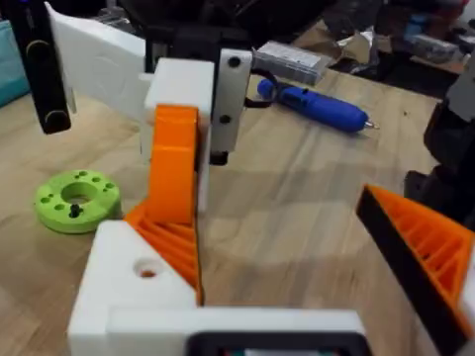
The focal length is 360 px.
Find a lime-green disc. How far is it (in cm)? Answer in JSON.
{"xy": [80, 188], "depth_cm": 41.0}
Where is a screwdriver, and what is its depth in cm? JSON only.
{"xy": [329, 110], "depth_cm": 62.1}
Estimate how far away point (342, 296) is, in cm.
35.4
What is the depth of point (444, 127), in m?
0.38
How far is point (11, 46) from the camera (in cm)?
56.7
